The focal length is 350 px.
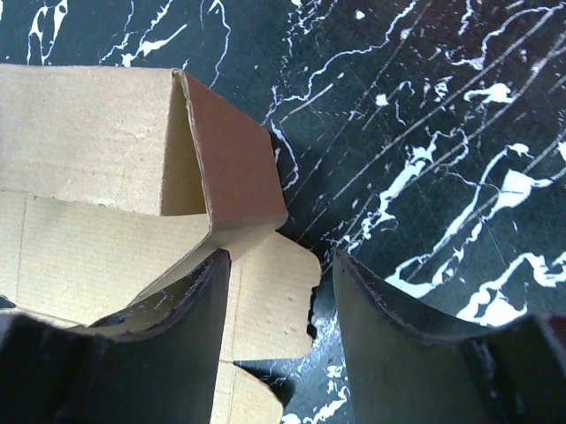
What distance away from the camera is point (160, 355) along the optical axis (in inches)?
2.60

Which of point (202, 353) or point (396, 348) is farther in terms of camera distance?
point (202, 353)

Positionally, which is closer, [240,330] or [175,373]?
[175,373]

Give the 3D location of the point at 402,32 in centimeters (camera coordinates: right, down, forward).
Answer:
(6.1, -9.7, 18.1)

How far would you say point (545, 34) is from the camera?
0.165 meters

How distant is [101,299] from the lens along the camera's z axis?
230 mm

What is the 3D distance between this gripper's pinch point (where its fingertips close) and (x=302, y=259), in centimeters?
4.8

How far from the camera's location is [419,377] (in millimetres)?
58

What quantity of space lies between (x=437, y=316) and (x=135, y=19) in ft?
0.808

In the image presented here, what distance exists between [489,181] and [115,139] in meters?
0.170

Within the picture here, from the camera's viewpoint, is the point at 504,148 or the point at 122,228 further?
the point at 122,228

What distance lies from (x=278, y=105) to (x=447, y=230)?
115mm

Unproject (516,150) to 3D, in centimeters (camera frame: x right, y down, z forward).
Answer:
(11.3, -3.2, 16.9)

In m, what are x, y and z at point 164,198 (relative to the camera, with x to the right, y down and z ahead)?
(-0.041, -0.006, 0.117)

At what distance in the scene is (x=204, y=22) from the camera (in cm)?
21.0

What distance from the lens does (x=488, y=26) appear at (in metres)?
0.171

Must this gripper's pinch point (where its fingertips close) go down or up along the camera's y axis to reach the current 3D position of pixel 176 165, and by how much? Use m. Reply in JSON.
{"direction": "up", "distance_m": 0.037}

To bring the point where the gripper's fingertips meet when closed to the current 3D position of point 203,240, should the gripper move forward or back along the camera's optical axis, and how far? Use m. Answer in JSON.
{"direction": "back", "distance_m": 0.022}

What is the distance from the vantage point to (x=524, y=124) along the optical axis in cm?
16.8

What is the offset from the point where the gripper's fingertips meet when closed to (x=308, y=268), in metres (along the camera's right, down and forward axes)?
(0.014, 0.011, 0.046)

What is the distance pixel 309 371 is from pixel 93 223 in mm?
169

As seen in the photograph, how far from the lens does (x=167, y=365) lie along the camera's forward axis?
0.070m

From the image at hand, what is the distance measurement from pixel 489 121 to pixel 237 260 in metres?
0.153

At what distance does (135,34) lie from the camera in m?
0.222

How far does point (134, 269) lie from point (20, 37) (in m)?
0.189

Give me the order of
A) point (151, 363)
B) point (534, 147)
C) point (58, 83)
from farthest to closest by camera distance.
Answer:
point (534, 147), point (58, 83), point (151, 363)

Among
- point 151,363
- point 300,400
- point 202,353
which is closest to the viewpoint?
point 151,363
